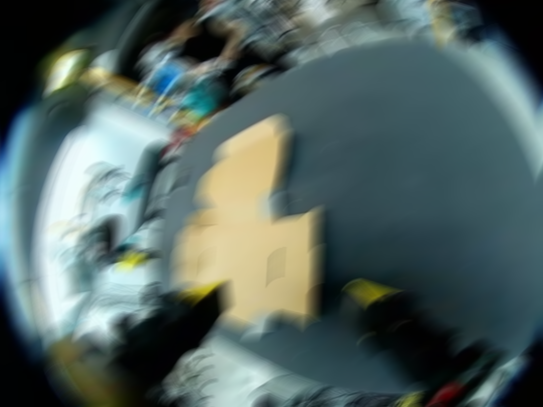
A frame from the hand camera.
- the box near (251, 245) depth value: 28.7 cm.
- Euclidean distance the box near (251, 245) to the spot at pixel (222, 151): 26.5 cm.
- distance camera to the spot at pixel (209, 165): 46.8 cm.
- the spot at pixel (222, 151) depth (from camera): 40.7 cm.
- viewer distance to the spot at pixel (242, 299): 26.9 cm.
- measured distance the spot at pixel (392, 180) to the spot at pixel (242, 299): 28.3 cm.
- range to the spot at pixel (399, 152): 18.4 cm.
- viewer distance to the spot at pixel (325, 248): 21.5 cm.
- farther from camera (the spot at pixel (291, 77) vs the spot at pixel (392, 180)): The spot at pixel (291, 77).
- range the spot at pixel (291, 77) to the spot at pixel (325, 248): 44.1 cm.
